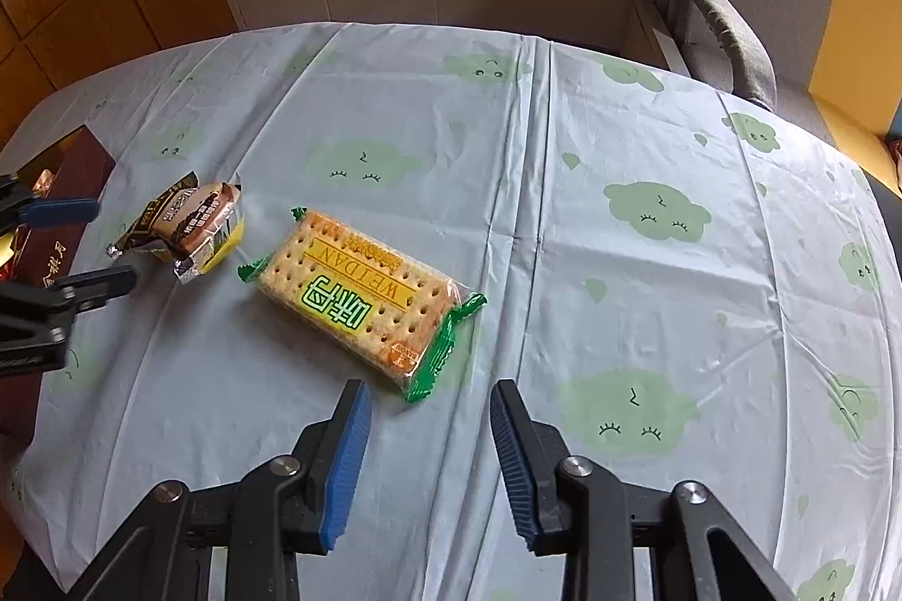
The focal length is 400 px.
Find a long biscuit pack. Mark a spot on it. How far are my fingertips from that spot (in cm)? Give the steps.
Where the fingertips would meet: at (433, 392), depth ~ 12.9 cm
Long biscuit pack: at (382, 303), depth ~ 16.9 cm
Ahead = object depth - fingertip depth = 16.9 - 12.9 = 4.0 cm
Right of the fingertips ~ -2.2 cm
Down from the fingertips ~ -2.8 cm
Distance = sqrt(ahead**2 + right**2 + down**2) = sqrt(4.0**2 + (-2.2)**2 + (-2.8)**2) = 5.4 cm
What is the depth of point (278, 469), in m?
0.073
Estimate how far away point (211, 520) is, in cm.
6.0
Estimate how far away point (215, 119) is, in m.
0.274
